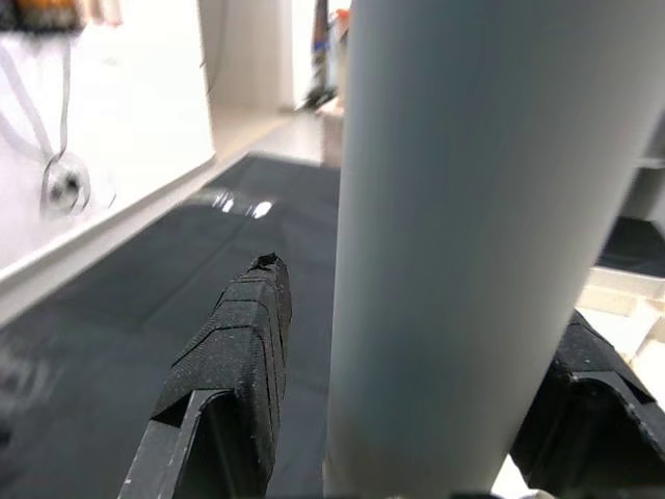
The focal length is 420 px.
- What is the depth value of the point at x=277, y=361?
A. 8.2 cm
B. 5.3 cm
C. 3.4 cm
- A
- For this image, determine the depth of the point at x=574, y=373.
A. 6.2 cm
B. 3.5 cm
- A
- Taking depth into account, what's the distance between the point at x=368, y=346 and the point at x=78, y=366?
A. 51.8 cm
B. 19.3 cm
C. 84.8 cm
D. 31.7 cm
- A
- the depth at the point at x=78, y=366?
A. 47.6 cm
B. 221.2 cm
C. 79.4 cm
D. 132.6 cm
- A
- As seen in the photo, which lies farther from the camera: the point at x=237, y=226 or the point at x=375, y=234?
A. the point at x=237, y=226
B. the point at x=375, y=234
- A
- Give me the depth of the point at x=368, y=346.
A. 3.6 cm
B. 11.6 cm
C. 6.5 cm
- C
